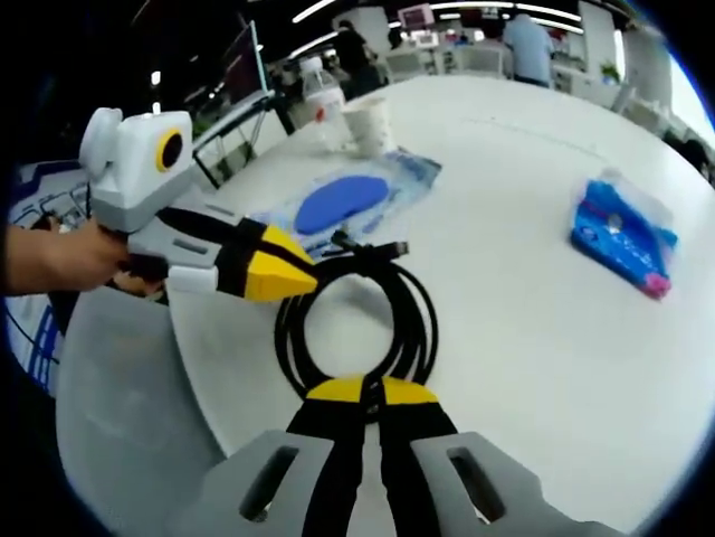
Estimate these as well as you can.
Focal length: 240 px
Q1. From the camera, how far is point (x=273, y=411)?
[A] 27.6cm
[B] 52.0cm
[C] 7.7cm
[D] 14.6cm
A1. [D]

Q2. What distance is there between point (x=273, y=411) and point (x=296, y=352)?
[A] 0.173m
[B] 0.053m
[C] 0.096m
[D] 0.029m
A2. [B]

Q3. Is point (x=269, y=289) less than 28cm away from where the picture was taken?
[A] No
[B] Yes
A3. [B]

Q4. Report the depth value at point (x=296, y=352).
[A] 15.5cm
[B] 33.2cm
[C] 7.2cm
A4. [A]

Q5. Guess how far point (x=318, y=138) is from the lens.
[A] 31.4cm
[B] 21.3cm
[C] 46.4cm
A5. [C]

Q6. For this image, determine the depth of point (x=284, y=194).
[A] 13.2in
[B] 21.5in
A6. [A]

